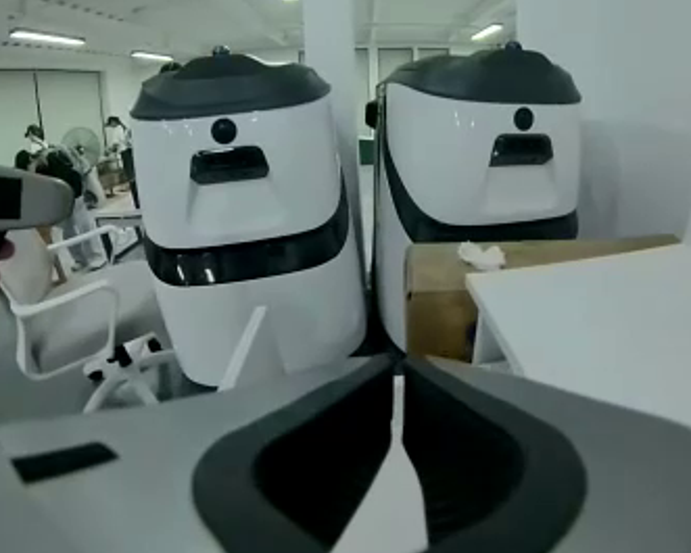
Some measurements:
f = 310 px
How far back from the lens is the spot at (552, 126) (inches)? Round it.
23in
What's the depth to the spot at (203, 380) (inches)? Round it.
37in
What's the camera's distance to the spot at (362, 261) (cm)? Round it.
104cm
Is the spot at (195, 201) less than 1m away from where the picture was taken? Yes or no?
Yes
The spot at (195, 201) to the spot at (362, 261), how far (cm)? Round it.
54cm
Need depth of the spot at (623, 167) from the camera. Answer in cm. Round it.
65cm
